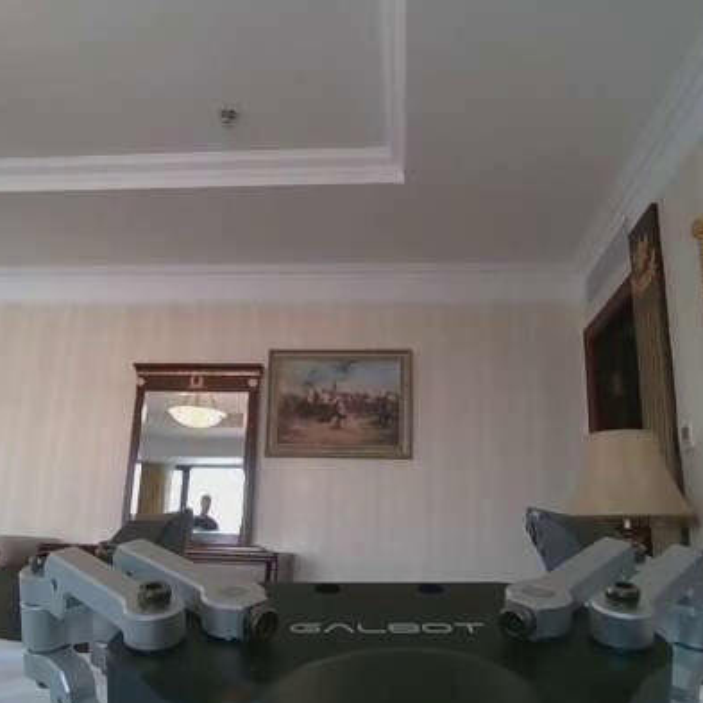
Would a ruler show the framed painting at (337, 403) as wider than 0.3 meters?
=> Yes.
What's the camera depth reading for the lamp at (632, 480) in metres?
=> 2.25
